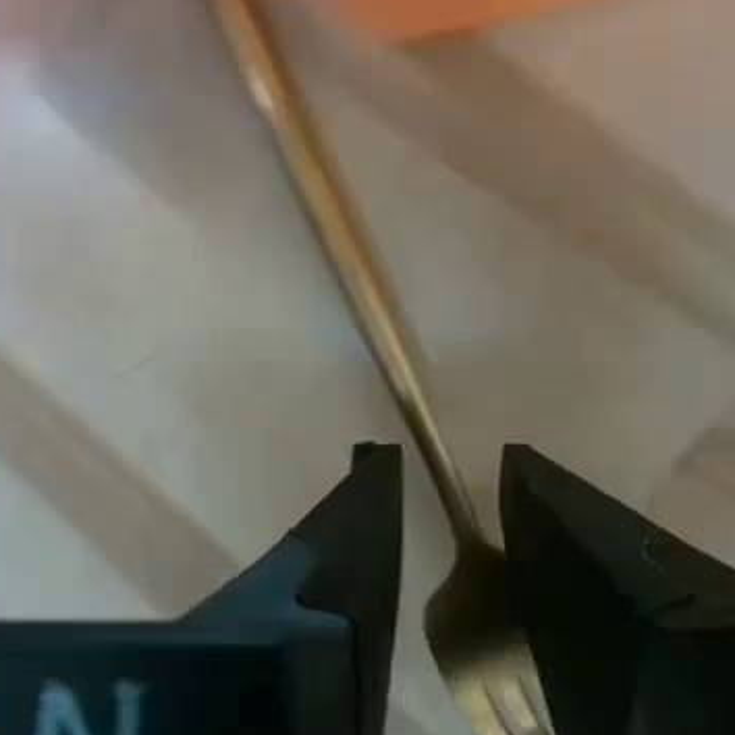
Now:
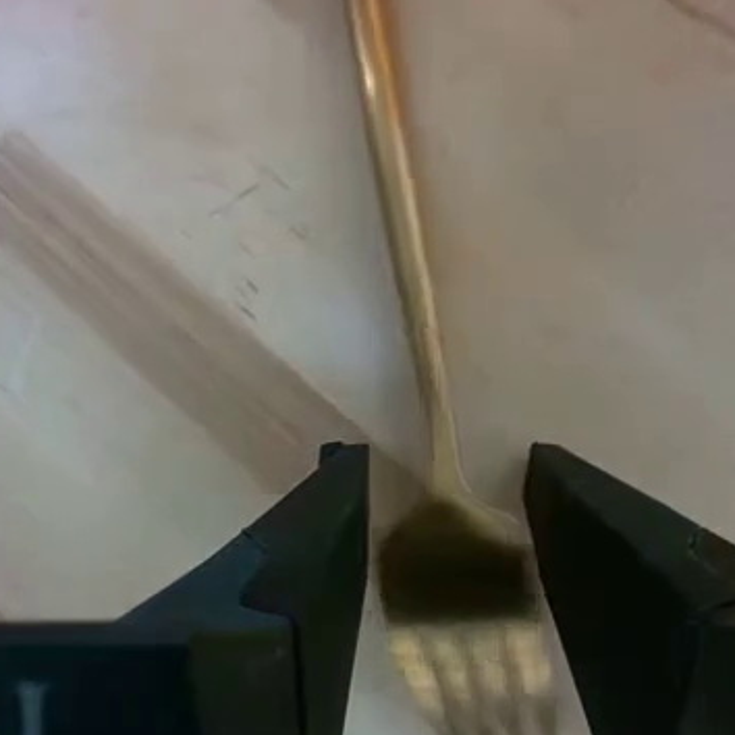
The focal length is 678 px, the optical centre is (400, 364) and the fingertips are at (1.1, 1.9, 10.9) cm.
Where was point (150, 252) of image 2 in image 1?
[65, 410]
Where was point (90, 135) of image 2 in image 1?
[9, 308]
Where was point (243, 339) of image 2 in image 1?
[147, 487]
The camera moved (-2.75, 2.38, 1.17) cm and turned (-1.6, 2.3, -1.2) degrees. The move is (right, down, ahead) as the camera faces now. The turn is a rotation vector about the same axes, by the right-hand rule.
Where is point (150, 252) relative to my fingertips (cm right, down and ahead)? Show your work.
Match in image 1: (65, 410)
Lens distortion: small
Without the rotation = (65, 410) rotated by (1.6, -2.3, 1.2) degrees = (30, 384)
Shift in y = 384 - 252 = 132 px
Pixels from centre = 384 - 364 = 20 px
Depth = (focal length · move down - pixels from centre · move ahead) / shift = (678 · 2.38 - 20 · 1.17) / 132 = (1613.64 - 23.4) / 132 = 1590.24 / 132 = 12.0 cm
Right of the camera = (x - centre x) · depth / focal length = (150 - 400) · 12.0 / 678 = -4.4 cm
Down from the camera = (y - centre y) · depth / focal length = (252 - 364) · 12.0 / 678 = -2.0 cm
From the fingertips = (right, down, depth) - fingertips = (-4.4, -2.0, 12.0) - (1.1, 1.9, 10.9) = (-5.5, -3.9, 1.1) cm
Would closing now pinch that exact spot? no
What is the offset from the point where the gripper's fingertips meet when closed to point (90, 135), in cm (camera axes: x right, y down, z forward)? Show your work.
Match in image 1: (9, 308)
Lens distortion: small
Without the rotation = (9, 308) rotated by (1.6, -2.3, 1.2) degrees = (-28, 279)
Shift in y = 279 - 135 = 144 px
Pixels from centre = 279 - 364 = -85 px
Depth = (focal length · move down - pixels from centre · move ahead) / shift = (678 · 2.38 - (-85) · 1.17) / 144 = (1613.64 - (-99.45)) / 144 = 1713.09 / 144 = 11.9 cm
Right of the camera = (x - centre x) · depth / focal length = (90 - 400) · 11.9 / 678 = -5.4 cm
Down from the camera = (y - centre y) · depth / focal length = (135 - 364) · 11.9 / 678 = -4.0 cm
From the fingertips = (right, down, depth) - fingertips = (-5.4, -4.0, 11.9) - (1.1, 1.9, 10.9) = (-6.5, -5.9, 1.0) cm
Would closing now pinch that exact spot? no
